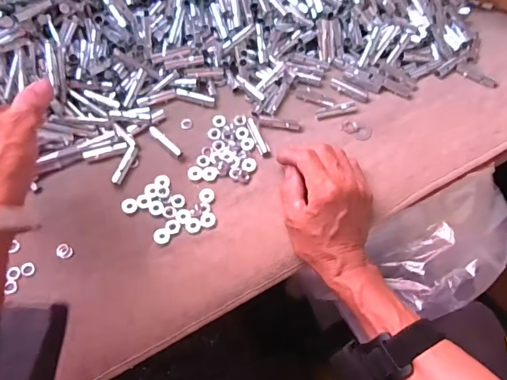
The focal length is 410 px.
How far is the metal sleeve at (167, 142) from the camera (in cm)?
43.7
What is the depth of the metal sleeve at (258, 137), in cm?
43.3
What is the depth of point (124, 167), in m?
0.42
